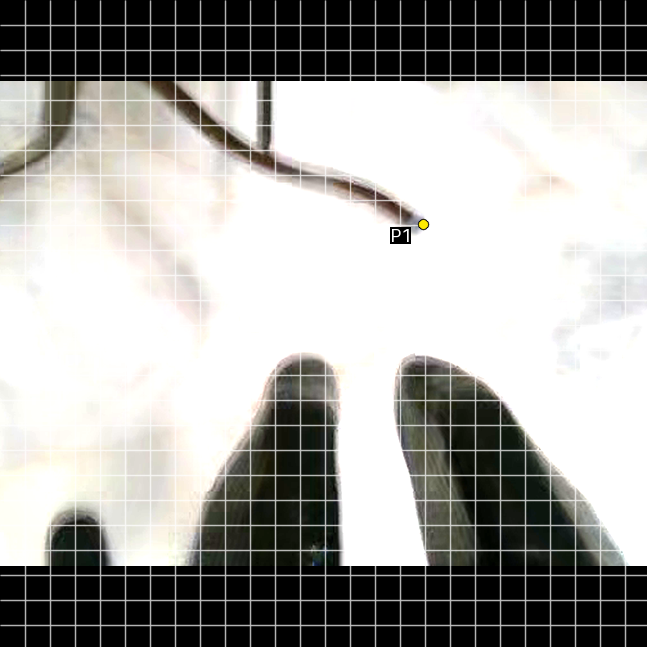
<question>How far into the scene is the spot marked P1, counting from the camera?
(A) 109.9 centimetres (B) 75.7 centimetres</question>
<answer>(B)</answer>
